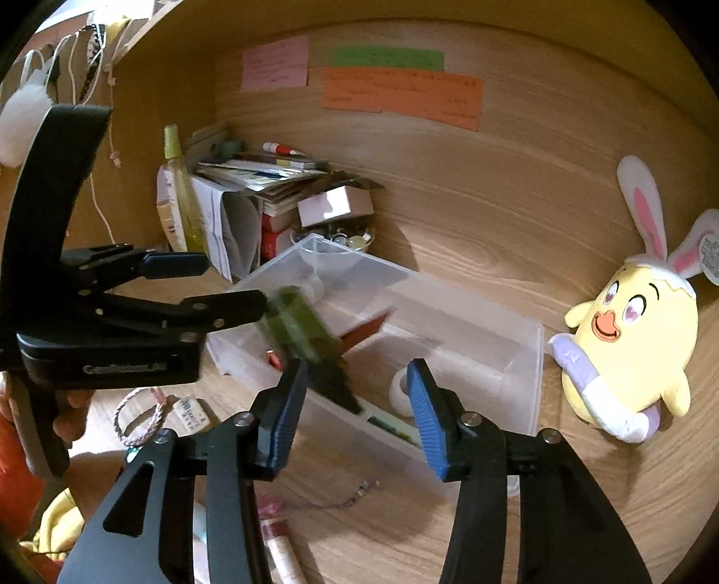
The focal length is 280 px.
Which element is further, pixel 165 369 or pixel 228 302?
pixel 228 302

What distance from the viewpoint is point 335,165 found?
0.361 m

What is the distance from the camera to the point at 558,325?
302 millimetres

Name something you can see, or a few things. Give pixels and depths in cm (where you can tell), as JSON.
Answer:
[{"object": "clear plastic bin", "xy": [535, 359]}, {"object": "dark green bottle", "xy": [301, 328]}, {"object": "white tape roll", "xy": [400, 386]}, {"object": "bracelet", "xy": [135, 418]}, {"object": "pale green tube", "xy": [387, 420], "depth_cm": 20.4}]

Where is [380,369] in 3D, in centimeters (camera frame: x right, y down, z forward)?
(2.6, 6.9, 26.3)

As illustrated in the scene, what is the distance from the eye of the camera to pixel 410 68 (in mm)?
234

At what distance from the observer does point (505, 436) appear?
6.5 cm

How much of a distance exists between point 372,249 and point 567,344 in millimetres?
289

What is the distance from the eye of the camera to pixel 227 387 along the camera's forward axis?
9.24 inches

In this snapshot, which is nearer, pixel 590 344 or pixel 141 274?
pixel 141 274

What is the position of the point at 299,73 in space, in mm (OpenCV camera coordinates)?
(-78, -324, 296)

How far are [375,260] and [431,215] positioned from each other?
119 mm

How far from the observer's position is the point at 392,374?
25.9 centimetres

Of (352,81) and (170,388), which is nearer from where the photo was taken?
(170,388)

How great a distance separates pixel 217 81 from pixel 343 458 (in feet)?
2.030

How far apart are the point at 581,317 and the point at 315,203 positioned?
35.8cm

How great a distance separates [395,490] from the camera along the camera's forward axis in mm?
173

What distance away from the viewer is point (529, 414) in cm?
14.9
